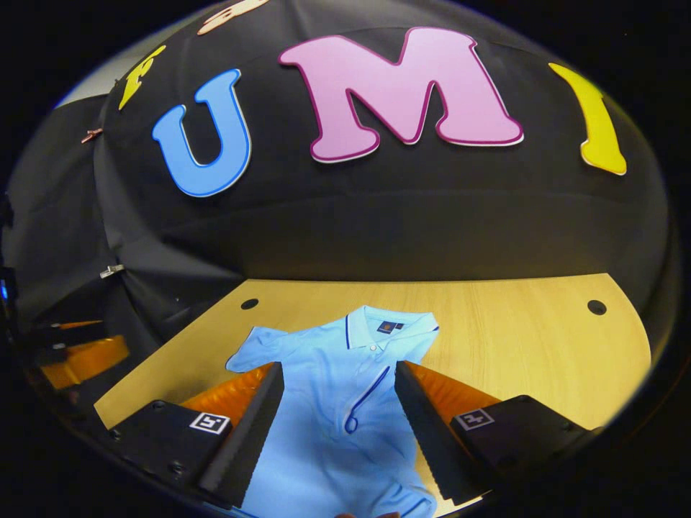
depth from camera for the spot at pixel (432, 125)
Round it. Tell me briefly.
The spot at pixel (432, 125) sits 29 centimeters from the camera.
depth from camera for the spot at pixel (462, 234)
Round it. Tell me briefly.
The spot at pixel (462, 234) sits 40 centimeters from the camera.
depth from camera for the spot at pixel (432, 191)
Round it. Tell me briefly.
The spot at pixel (432, 191) sits 37 centimeters from the camera.
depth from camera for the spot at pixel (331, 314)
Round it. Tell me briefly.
The spot at pixel (331, 314) sits 46 centimeters from the camera.
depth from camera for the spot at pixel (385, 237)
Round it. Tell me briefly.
The spot at pixel (385, 237) sits 45 centimeters from the camera.
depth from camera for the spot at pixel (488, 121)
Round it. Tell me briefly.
The spot at pixel (488, 121) sits 25 centimeters from the camera.
